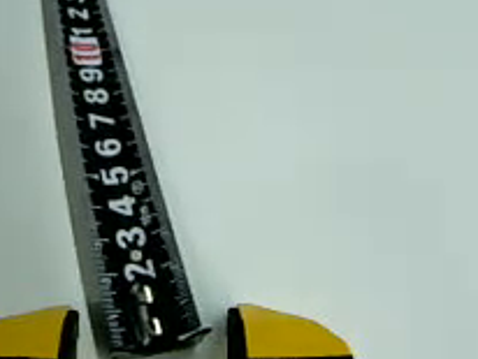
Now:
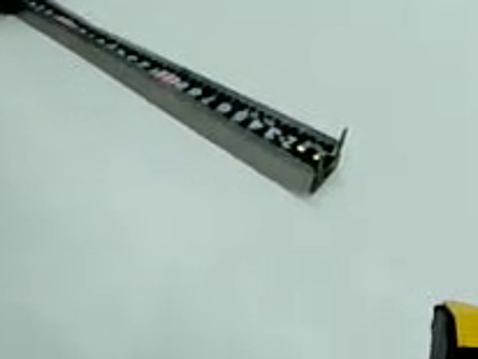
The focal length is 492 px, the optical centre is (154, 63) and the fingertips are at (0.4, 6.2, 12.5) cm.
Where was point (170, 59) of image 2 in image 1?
[119, 26]
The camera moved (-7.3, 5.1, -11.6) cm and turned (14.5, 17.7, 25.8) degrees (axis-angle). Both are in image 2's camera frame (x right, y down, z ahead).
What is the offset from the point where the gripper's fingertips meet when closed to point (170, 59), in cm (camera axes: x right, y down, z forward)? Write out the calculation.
In image 1: (119, 26)
Lens distortion: small
With the camera's turn undone = (119, 26) rotated by (-14.5, -17.7, -25.8) degrees = (-25, 207)
Parallax in x = -25 − 170 = -195 px
Pixels from centre = -25 − 154 = -179 px
Depth = (focal length × move right − pixels from centre × move ahead) / parallax = (492 × (-7.3) − (-179) × (-11.6)) / (-195) = (-3591.6 − 2076.4) / (-195) = -5668 / (-195) = 29.1 cm
Right of the camera = (x − centre x) × depth / focal length = (170 − 154) × 29.1 / 492 = 0.9 cm
Down from the camera = (y − centre y) × depth / focal length = (59 − 63) × 29.1 / 492 = -0.2 cm
From the fingertips = (right, down, depth) − fingertips = (0.9, -0.2, 29.1) − (0.4, 6.2, 12.5) = (0.5, -6.4, 16.6) cm
Is that point where the fingertips would close? no
